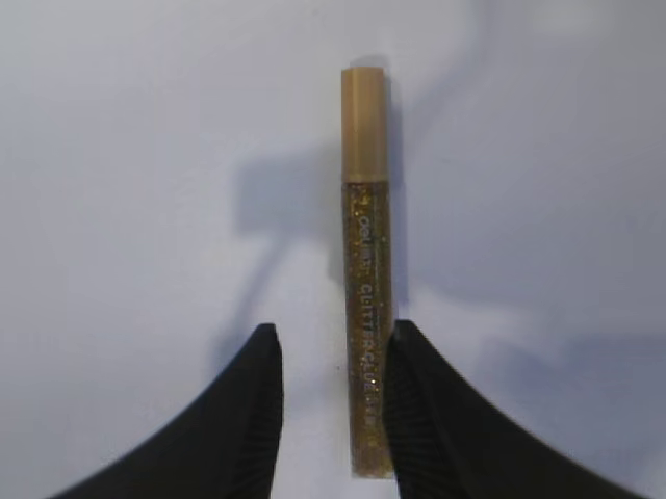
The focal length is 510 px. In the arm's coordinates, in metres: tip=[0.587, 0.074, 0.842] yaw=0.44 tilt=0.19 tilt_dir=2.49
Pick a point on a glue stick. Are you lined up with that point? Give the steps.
Glue stick: at (363, 300)
Going straight down, the gripper lands at: (338, 279)
Gap right in the picture ≈ 0.007 m
Gap up in the picture ≈ -0.006 m
Picture right, in the arm's axes = (cos(yaw), sin(yaw)) = (cos(0.44), sin(0.44)) = (0.905, 0.426)
Picture up, in the arm's axes = (-sin(yaw), cos(yaw)) = (-0.426, 0.905)
Move = gap right × picture right + gap up × picture up = 0.007 × (0.905, 0.426) + (-0.006) × (-0.426, 0.905) = (0.009, -0.002) m
Target = tip + move = (0.587, 0.074) + (0.009, -0.002) = (0.596, 0.072) m
Length of the move = √(0.009² + (-0.002)²) = 0.009 m
Lined up (within 0.02 m)? 0.009 < 0.02, so yes
